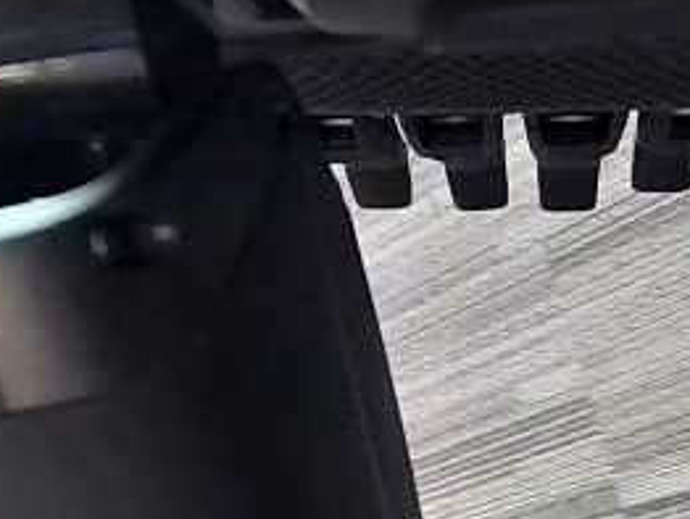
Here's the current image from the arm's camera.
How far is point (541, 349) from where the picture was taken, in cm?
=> 66.9
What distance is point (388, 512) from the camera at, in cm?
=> 6.3
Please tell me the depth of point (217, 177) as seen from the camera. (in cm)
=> 5.3
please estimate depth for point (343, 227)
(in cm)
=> 7.2
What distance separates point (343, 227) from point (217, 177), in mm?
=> 20
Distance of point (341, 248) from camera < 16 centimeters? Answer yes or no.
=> Yes.
